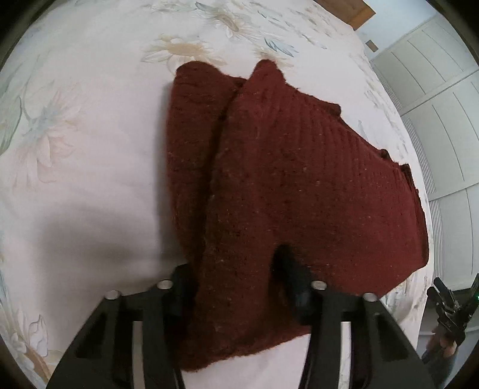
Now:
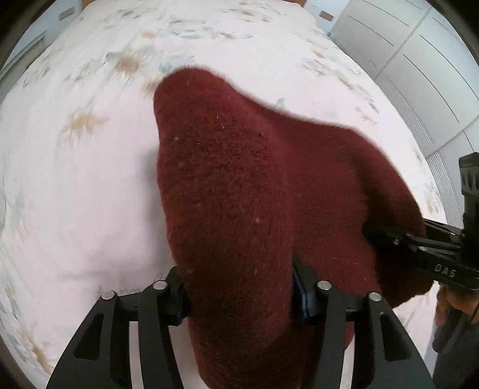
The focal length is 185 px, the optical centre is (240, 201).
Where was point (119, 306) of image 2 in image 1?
on the gripper
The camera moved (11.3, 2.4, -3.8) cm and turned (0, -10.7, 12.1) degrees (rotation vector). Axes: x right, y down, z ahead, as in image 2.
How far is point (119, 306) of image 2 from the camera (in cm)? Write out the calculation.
Same point in image 1: it moves with the camera, so can't triangulate
Depth ~ 6.1 cm
